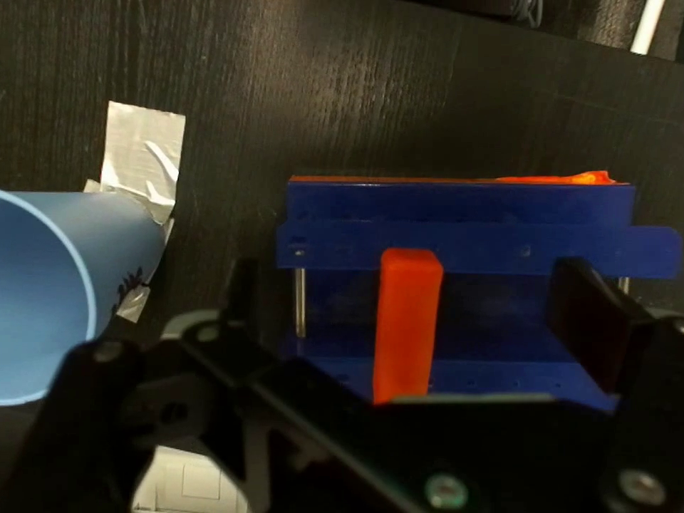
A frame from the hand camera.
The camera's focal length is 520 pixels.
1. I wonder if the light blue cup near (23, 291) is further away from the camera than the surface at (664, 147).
no
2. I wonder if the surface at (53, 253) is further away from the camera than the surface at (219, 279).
no
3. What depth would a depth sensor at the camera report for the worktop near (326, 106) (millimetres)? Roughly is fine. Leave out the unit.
344
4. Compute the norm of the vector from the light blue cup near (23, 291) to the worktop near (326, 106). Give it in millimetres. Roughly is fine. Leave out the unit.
213
